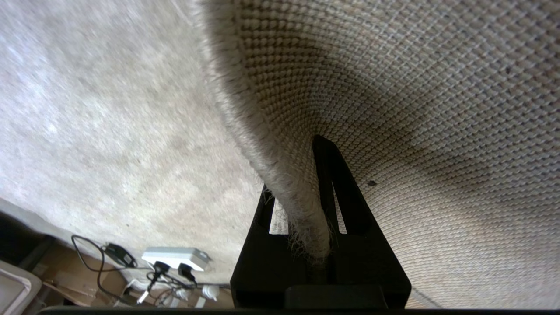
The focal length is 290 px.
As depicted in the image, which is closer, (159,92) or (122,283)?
(159,92)

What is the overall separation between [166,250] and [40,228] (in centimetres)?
51.6

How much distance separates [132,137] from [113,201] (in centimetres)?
25.8

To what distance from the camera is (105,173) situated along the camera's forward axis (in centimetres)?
44.2

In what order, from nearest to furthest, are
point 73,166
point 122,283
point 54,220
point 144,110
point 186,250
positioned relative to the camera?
1. point 144,110
2. point 73,166
3. point 186,250
4. point 54,220
5. point 122,283

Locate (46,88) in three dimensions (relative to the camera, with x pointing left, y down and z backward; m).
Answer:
(0.255, -0.083, -0.312)

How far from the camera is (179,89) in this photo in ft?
0.849

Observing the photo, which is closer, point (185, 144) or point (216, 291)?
point (185, 144)

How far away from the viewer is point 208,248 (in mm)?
600

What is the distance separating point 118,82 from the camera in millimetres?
272

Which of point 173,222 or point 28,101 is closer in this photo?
point 28,101

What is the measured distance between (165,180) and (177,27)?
25.4 cm

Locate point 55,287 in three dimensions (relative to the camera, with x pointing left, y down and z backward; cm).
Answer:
(75.6, 42.8, -97.0)

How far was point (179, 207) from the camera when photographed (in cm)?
47.0

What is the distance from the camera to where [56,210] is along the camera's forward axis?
2.247 feet

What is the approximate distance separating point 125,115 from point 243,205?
190mm

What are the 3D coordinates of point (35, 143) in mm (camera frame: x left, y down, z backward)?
(365, -29, -428)

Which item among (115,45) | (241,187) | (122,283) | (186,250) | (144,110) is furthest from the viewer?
(122,283)

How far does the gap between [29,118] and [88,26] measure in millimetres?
232

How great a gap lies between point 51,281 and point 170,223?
756 millimetres

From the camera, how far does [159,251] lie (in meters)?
0.682

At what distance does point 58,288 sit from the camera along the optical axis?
96.8 centimetres

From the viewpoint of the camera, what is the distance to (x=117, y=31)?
0.740 ft
